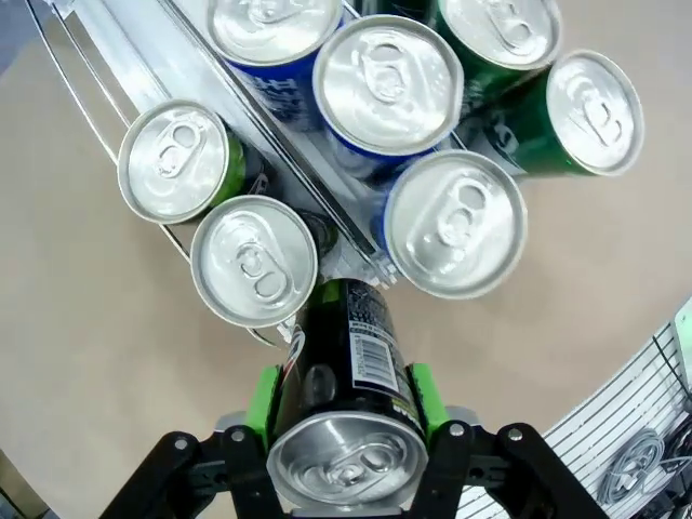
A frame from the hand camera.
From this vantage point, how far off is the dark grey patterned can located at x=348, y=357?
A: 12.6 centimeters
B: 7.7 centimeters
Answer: A
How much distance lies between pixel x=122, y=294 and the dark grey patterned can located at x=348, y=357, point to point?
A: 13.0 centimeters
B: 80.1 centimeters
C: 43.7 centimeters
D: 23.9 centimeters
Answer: D
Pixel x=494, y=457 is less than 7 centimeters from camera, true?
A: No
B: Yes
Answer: A
